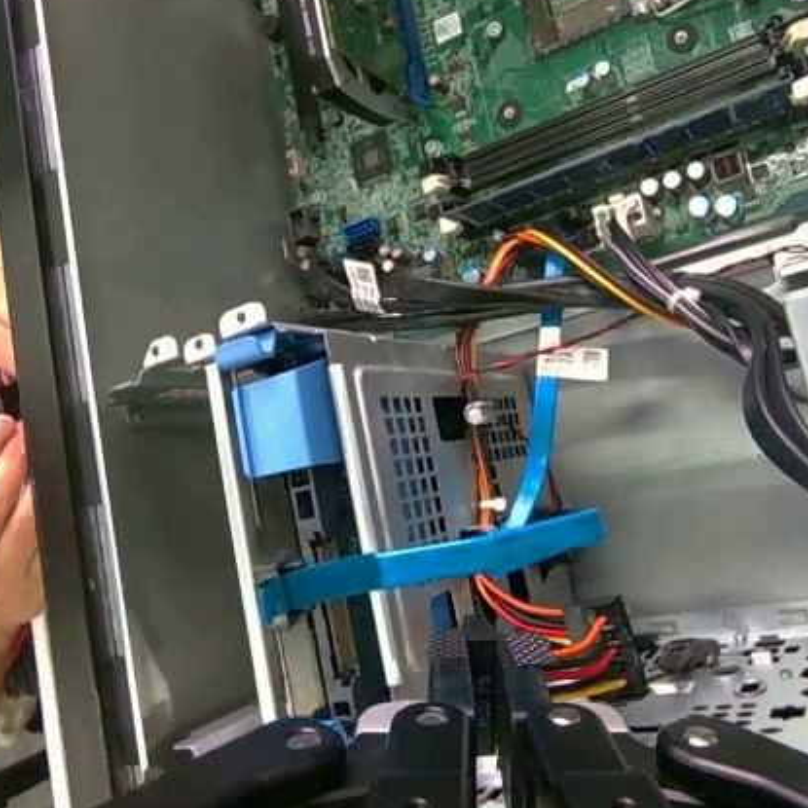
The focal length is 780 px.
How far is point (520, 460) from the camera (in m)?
0.299
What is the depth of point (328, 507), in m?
0.212
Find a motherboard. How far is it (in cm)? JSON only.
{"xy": [503, 63], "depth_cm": 33.8}
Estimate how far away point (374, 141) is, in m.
0.368
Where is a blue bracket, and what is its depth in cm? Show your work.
Pixel: (507, 550)
Endpoints: (260, 599), (604, 529)
Span in pixels = √((604 − 260)² + (599 − 529)²) = 351 px
Actual span ≈ 9.5 cm
Depth = focal length × actual span / span in pixels = 780 × 9.5 / 351 = 21.1 cm
